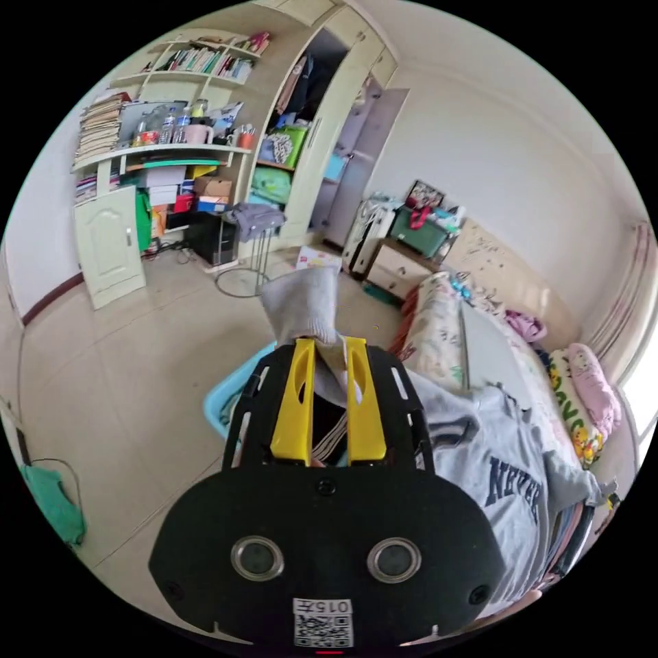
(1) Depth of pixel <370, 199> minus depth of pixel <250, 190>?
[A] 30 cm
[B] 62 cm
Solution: A
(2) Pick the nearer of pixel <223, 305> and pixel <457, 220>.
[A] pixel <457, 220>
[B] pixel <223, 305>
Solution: B
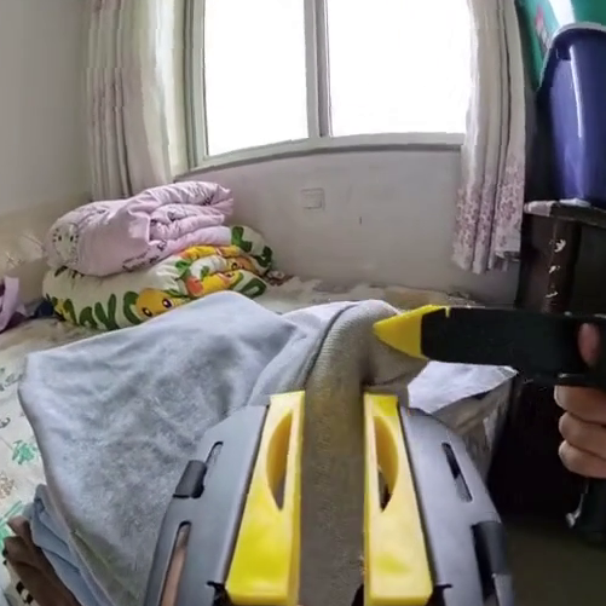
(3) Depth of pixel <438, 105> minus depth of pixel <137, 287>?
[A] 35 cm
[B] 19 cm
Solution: B
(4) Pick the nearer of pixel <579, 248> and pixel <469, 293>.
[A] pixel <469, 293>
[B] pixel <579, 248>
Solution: B
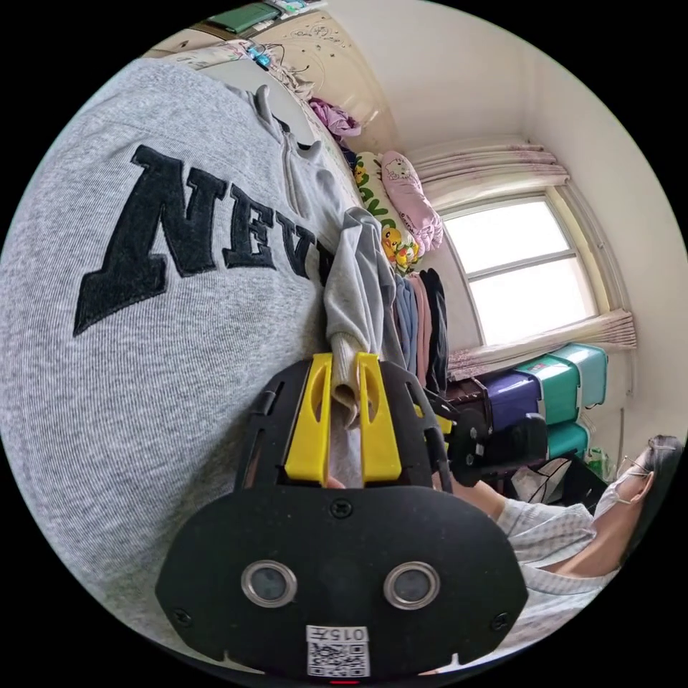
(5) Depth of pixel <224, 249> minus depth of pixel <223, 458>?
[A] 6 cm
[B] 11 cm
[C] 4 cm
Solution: C
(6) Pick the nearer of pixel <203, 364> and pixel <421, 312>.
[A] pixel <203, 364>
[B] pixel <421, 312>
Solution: A
